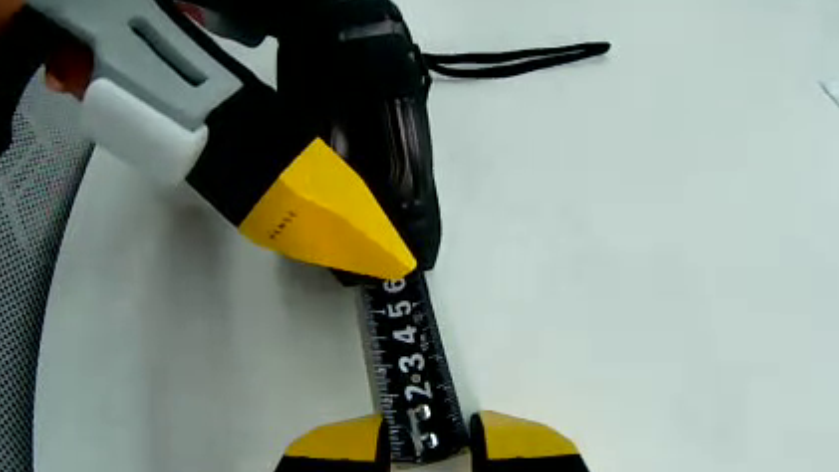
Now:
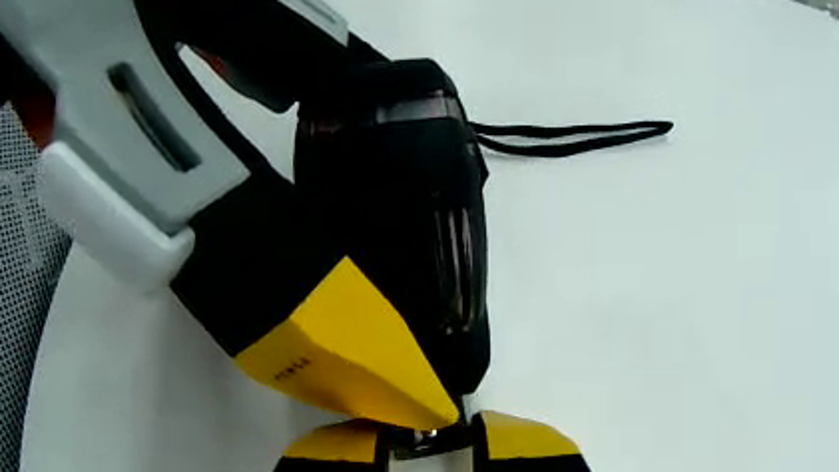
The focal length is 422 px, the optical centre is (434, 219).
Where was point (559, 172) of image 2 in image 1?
[509, 91]
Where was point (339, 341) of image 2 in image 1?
[315, 187]
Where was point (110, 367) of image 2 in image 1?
[116, 300]
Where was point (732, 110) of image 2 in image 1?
[678, 37]
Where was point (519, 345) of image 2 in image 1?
[479, 231]
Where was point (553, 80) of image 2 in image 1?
[504, 18]
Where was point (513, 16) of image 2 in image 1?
out of view
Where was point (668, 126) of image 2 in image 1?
[609, 46]
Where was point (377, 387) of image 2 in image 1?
[349, 232]
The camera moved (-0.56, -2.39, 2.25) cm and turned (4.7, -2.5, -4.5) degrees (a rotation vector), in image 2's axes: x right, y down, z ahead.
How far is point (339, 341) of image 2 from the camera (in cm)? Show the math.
Same point in image 1: (315, 187)
Lens distortion: small
Corrected for the turn = (315, 187) rotated by (-4.7, 2.5, 4.5) degrees = (337, 213)
Parallax in y = 213 - 341 = -128 px
Pixels from centre = 213 - 219 = -6 px
Depth = (focal length * move down - pixels from centre * move ahead) / parallax = (422 * (-2.39) - (-6) * 2.25) / (-128) = (-1008.58 - (-13.5)) / (-128) = -995.08 / (-128) = 7.8 cm
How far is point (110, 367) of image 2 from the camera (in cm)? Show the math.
Same point in image 1: (116, 300)
Lens distortion: too large to triangulate
Estimated depth ~ 13.0 cm
